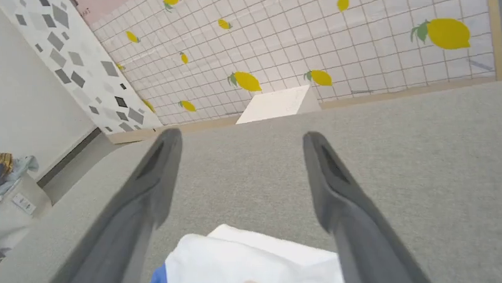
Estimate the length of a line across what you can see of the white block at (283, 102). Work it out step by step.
True size ≈ 23.7 cm
Edge pixels: (245, 109), (315, 97)
Size in the image = √((315 − 245)² + (109 − 97)²) = 71 px
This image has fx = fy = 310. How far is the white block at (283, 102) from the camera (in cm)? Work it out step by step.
Distance from the camera = focal length × true size ÷ size in the image = 310 × 23.7 ÷ 71 = 103.5 cm
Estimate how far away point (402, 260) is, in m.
0.069
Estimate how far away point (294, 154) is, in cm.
35.9
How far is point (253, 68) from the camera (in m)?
1.041
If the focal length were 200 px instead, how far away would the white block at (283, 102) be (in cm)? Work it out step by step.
Distance from the camera = focal length × true size ÷ size in the image = 200 × 23.7 ÷ 71 = 66.8 cm
